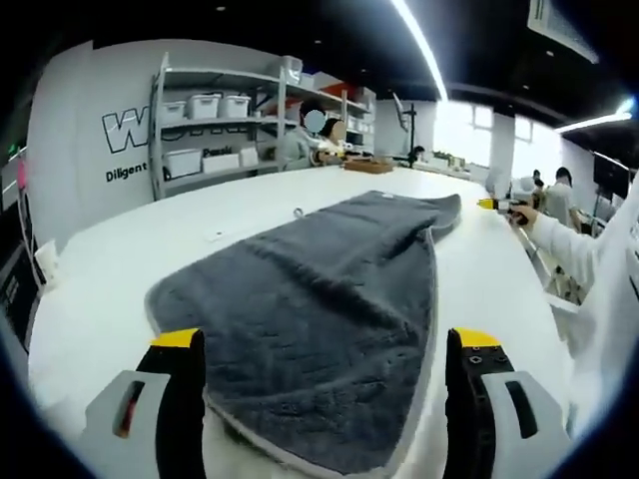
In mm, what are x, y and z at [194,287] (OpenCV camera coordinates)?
(-160, 60, 223)

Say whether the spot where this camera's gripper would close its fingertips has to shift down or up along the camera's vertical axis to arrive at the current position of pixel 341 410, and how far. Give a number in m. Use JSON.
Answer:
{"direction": "down", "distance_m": 0.066}

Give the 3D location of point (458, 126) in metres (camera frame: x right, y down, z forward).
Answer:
(3.875, -3.253, 4.532)

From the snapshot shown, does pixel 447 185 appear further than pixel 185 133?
No

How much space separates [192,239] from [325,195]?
1.426 ft

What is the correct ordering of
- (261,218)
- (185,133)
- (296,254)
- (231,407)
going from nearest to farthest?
1. (231,407)
2. (296,254)
3. (261,218)
4. (185,133)

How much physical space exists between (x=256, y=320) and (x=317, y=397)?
0.097m

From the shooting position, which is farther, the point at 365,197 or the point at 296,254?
the point at 365,197

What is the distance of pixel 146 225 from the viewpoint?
43.4 cm

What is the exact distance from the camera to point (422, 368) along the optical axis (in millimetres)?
140

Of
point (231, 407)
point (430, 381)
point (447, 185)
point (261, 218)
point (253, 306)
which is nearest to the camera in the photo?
point (231, 407)

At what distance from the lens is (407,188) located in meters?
0.870

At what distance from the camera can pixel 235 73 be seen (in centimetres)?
159.1

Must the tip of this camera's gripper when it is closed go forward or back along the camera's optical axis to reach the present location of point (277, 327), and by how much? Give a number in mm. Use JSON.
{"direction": "forward", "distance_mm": 58}

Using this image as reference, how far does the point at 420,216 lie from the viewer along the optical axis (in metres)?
0.487

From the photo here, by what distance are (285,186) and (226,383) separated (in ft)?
2.540

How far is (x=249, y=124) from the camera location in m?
2.504

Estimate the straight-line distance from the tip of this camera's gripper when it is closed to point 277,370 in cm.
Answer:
6.4

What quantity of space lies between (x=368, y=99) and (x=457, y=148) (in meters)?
2.912

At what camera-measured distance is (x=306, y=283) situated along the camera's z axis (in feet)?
0.798

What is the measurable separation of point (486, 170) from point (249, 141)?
554.9 centimetres

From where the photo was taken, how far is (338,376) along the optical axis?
137mm

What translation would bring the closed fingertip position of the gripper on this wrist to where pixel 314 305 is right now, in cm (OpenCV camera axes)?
(-0.7, 1.8, 8.6)

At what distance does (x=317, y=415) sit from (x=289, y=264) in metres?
0.196

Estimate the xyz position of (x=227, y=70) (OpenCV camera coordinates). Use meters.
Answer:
(-0.999, -1.751, 1.495)

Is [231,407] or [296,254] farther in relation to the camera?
[296,254]

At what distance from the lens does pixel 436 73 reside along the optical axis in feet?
8.906
